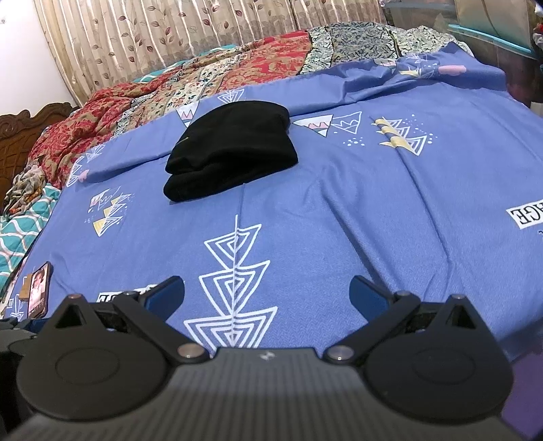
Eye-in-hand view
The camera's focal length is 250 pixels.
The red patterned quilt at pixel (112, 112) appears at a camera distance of 0.836 m.
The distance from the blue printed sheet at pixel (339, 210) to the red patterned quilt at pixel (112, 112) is 1.006 m.
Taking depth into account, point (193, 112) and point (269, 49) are 0.405 m apart.
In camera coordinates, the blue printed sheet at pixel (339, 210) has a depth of 0.277 m.
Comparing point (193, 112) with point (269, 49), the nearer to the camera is point (193, 112).
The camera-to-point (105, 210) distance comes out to 0.505 m.
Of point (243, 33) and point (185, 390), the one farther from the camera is point (243, 33).
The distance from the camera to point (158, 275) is 0.317 m.
